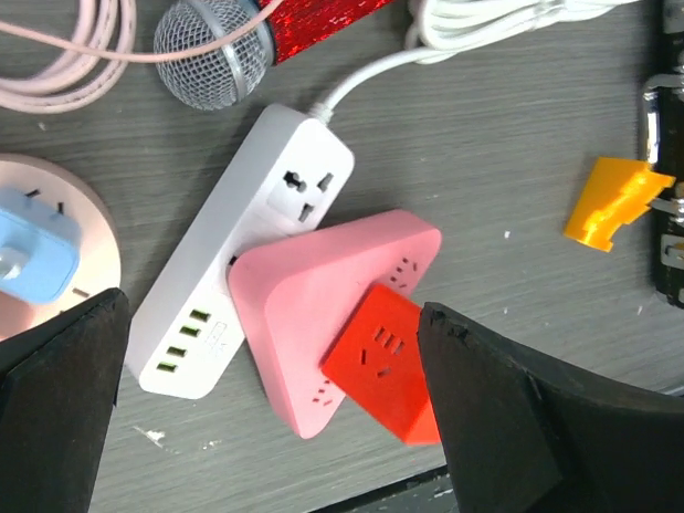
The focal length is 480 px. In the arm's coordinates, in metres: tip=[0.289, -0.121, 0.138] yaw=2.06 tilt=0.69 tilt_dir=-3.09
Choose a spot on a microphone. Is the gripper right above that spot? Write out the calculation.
Microphone: at (211, 81)
Where the gripper would land: (215, 243)
Offset right in the picture: about 0.000 m
Offset up in the picture: about 0.072 m
Picture right, in the arm's axes = (cos(yaw), sin(yaw)) = (cos(2.06), sin(2.06)) = (-0.470, 0.883)
Picture up, in the arm's axes = (-sin(yaw), cos(yaw)) = (-0.883, -0.470)
Move = offset right * picture right + offset up * picture up = 0.000 * (-0.470, 0.883) + 0.072 * (-0.883, -0.470) = (-0.064, -0.034) m
Target = tip + move = (0.289, -0.121) + (-0.064, -0.034) = (0.225, -0.155) m
Distance to move = sqrt((-0.064)^2 + (-0.034)^2) = 0.072 m
Lined up (within 0.02 m)? 0.072 >= 0.02, so no
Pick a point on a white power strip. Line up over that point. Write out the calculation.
White power strip: at (290, 169)
Where the gripper would land: (215, 243)
Offset right in the picture: about 0.037 m
Offset up in the picture: about 0.033 m
Picture right, in the arm's axes = (cos(yaw), sin(yaw)) = (cos(2.06), sin(2.06)) = (-0.470, 0.883)
Picture up, in the arm's axes = (-sin(yaw), cos(yaw)) = (-0.883, -0.470)
Move = offset right * picture right + offset up * picture up = 0.037 * (-0.470, 0.883) + 0.033 * (-0.883, -0.470) = (-0.047, 0.017) m
Target = tip + move = (0.289, -0.121) + (-0.047, 0.017) = (0.242, -0.104) m
Distance to move = sqrt((-0.047)^2 + 0.017^2) = 0.050 m
Already lined up (within 0.02 m)? 0.050 >= 0.02, so no
